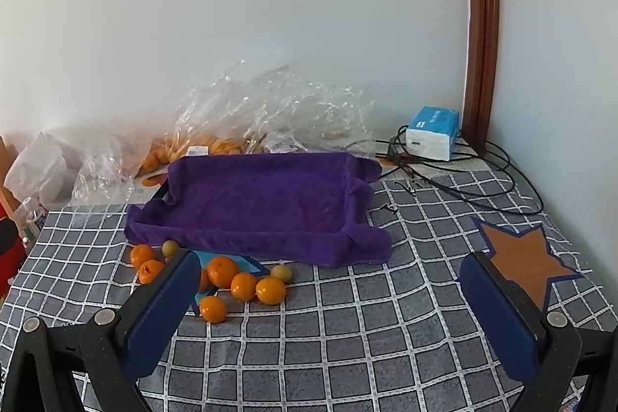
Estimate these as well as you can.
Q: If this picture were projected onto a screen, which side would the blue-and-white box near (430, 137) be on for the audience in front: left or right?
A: right
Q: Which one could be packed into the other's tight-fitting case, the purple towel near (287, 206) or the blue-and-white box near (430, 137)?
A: the blue-and-white box
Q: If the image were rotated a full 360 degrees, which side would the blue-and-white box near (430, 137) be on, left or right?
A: right
